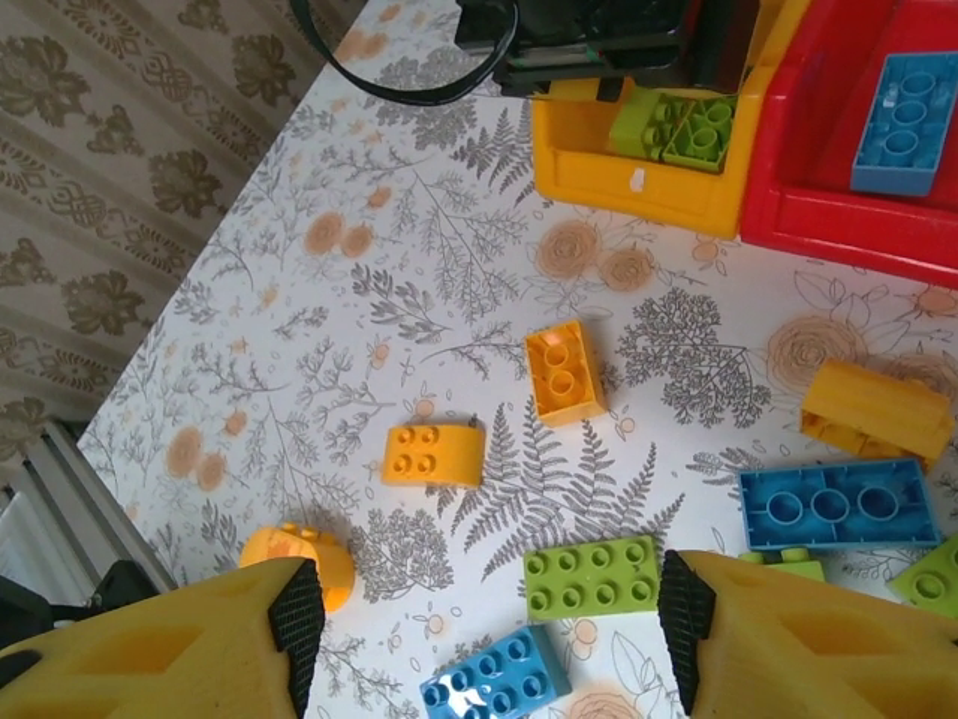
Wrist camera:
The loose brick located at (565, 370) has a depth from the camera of 300 mm.
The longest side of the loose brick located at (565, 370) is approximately 51 mm.
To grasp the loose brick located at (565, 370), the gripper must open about 34 mm.
